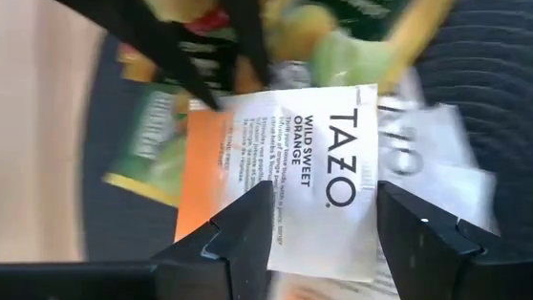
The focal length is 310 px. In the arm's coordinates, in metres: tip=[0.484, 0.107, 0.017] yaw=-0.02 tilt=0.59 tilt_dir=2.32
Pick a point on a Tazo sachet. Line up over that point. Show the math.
Tazo sachet: pixel (321, 181)
Where the gripper would land: (330, 199)
Error right in the image: about -0.003 m
Error up in the image: about 0.007 m
Image right, in the arm's axes = (cos(yaw), sin(yaw)) = (cos(-0.02), sin(-0.02)) = (1.000, -0.020)
Image up, in the arm's axes = (-sin(yaw), cos(yaw)) = (0.020, 1.000)
Move = error right * image right + error up * image up = -0.003 * (1.000, -0.020) + 0.007 * (0.020, 1.000) = (-0.003, 0.007) m
Target = tip + move = (0.484, 0.107) + (-0.003, 0.007) = (0.481, 0.114) m
Length of the move = sqrt((-0.003)^2 + 0.007^2) = 0.008 m
Already lined up (within 0.02 m)? 0.008 < 0.02, so yes
